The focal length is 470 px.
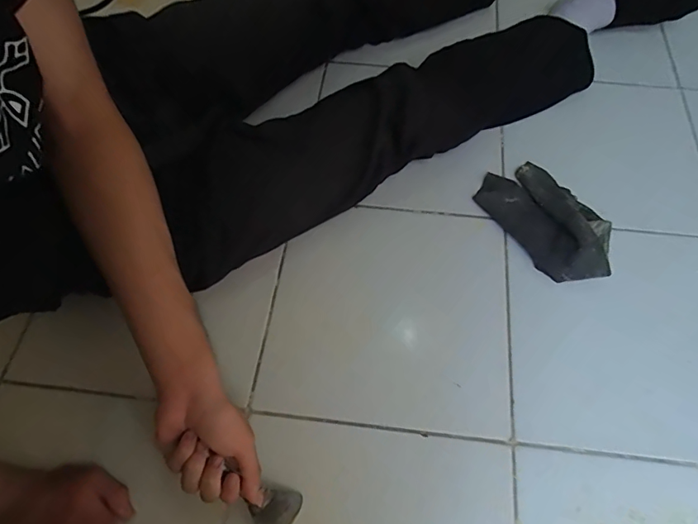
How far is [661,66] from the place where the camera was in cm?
77.1

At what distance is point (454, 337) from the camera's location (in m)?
0.596

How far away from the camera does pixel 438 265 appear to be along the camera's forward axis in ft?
2.091

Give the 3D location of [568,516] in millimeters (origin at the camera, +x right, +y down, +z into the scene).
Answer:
(225, 260, 474)

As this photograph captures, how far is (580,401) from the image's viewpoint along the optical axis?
53.7cm

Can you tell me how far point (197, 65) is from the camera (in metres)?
0.598

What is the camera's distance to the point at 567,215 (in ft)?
2.003

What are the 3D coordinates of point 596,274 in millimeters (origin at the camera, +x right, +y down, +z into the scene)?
(314, 16, 586)

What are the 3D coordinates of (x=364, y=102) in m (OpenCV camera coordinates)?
(0.021, -0.215, 0.630)

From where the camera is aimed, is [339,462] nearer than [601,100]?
Yes

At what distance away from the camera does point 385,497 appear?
493 millimetres

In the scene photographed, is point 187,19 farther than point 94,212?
Yes

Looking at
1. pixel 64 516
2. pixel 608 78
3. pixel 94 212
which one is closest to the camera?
pixel 94 212

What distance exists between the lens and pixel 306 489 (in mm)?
493

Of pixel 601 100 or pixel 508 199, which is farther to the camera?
pixel 601 100

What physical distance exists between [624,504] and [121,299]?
537mm

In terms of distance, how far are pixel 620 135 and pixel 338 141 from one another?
0.559 m

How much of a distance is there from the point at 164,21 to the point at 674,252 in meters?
0.714

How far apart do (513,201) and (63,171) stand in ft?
1.735

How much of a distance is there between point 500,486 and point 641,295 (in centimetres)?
29.9

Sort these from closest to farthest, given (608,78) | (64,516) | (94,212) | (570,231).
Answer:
(94,212)
(64,516)
(570,231)
(608,78)

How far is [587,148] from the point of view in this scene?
0.883 meters

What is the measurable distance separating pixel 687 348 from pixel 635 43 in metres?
0.554
